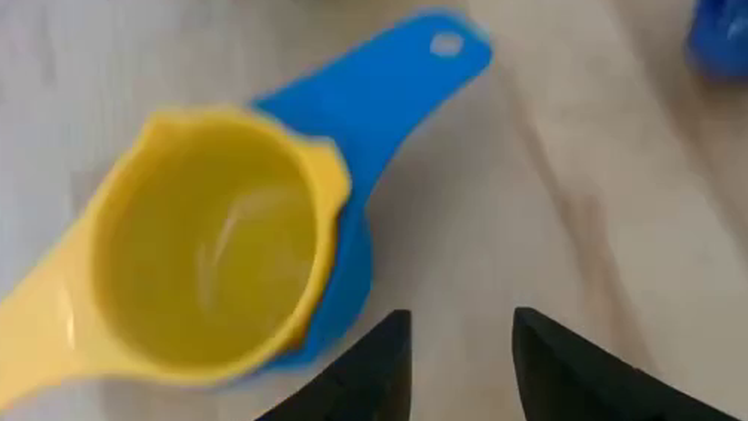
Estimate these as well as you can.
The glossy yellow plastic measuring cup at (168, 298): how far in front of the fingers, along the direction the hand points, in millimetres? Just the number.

37

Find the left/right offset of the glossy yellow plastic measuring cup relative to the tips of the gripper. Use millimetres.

left 88

